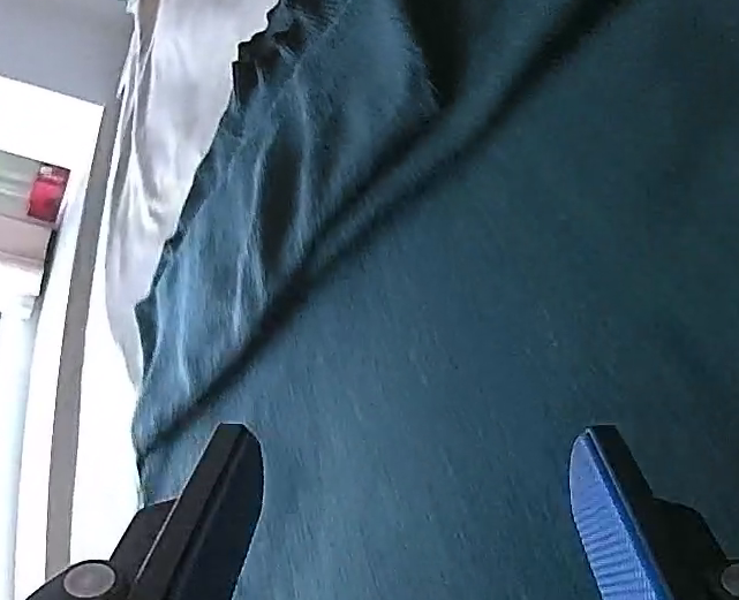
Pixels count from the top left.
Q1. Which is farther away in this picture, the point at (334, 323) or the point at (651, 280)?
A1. The point at (334, 323).

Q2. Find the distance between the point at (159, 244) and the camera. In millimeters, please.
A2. It's about 688 millimeters away.

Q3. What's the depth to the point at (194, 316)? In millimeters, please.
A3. 464 millimeters, roughly.

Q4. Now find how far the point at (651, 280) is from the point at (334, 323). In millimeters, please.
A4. It's about 160 millimeters.

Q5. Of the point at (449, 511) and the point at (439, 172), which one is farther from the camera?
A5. The point at (439, 172), by depth.

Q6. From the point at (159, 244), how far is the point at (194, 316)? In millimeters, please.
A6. ~251 millimeters

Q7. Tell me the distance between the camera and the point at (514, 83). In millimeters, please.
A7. Depth: 231 millimeters.

